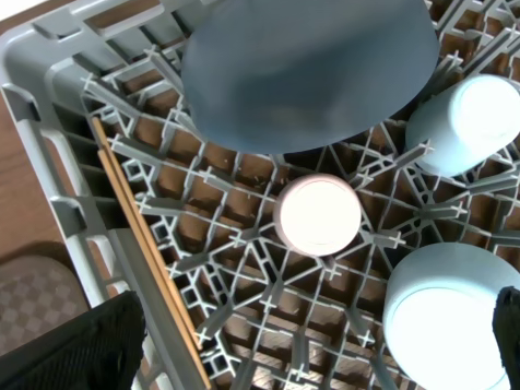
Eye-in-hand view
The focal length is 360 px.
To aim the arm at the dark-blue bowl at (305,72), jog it zero inches to the left and two inches up.
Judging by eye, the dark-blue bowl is eight inches from the camera.
